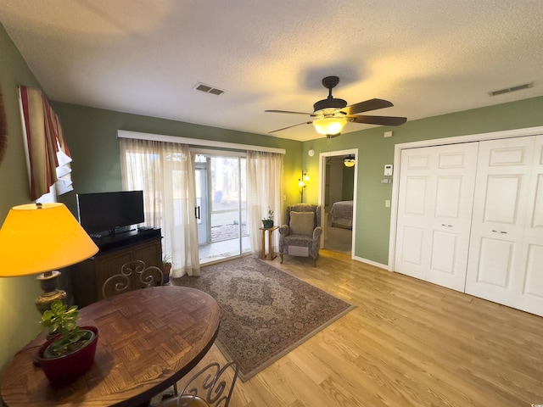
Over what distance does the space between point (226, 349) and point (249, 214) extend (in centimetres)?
260

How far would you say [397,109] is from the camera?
9.55ft

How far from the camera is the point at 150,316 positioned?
1340 millimetres

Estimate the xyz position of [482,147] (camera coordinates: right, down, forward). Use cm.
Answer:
(274, -73, 282)

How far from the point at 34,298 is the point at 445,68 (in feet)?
11.9

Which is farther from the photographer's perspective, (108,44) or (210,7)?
(108,44)

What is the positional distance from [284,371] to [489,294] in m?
2.94

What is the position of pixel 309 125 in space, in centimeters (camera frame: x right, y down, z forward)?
(64, -131, 366)

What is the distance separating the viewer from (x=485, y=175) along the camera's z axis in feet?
9.20

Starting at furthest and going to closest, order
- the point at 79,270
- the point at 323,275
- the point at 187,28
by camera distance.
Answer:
the point at 323,275, the point at 79,270, the point at 187,28

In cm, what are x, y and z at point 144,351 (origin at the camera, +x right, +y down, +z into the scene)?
(-62, 73, 107)

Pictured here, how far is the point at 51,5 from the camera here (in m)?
1.17

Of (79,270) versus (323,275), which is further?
(323,275)

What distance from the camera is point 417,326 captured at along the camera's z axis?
2344mm

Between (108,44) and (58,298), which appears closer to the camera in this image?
(58,298)

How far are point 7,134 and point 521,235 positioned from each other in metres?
4.64

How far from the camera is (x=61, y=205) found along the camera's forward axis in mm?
1019

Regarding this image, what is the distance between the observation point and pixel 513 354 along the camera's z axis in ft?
6.46

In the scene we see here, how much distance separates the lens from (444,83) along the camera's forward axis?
212 cm

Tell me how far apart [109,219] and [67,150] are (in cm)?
83

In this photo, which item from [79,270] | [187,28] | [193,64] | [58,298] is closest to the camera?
[58,298]

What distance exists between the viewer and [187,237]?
3.55 m

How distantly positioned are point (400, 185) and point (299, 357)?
9.89ft
